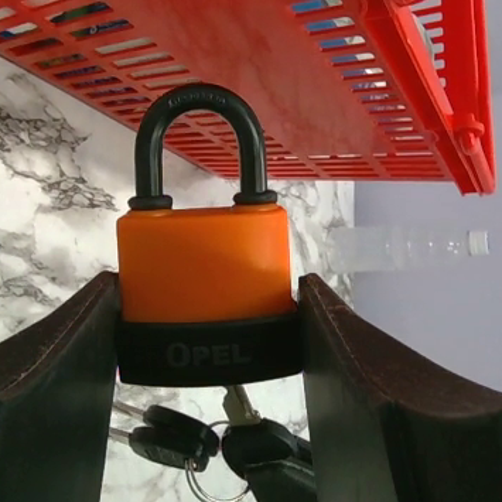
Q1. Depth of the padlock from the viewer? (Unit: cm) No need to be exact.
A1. 13 cm

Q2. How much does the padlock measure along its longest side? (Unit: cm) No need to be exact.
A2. 7 cm

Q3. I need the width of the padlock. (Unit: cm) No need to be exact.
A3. 4 cm

